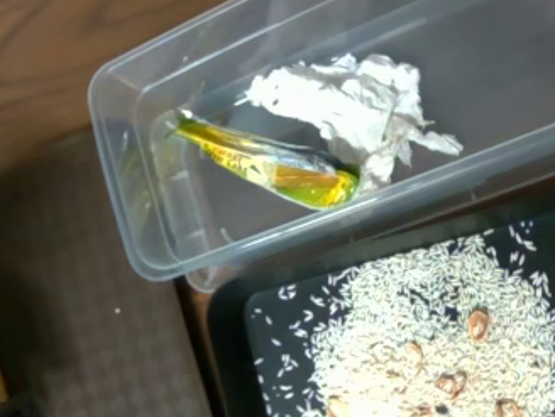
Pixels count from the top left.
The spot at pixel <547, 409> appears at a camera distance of 12.4 in.
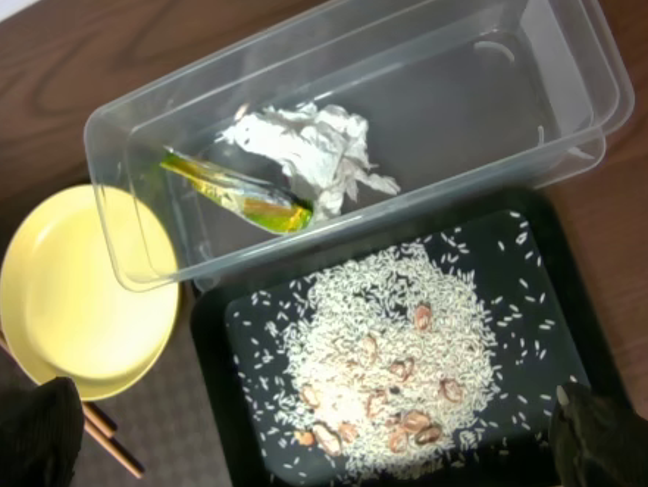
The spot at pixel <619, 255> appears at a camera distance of 13.1 in.
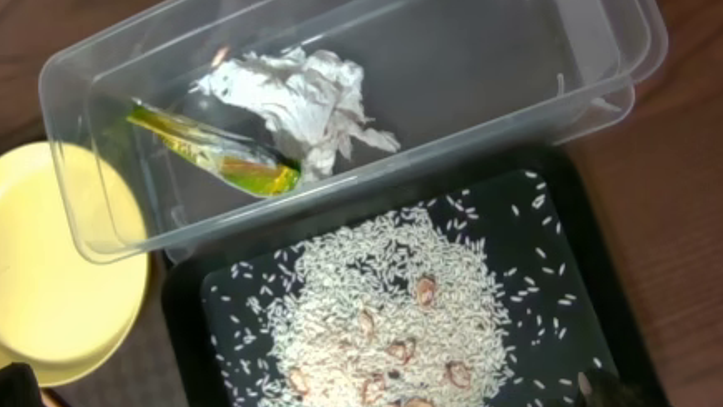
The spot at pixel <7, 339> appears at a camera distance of 15.7 in.
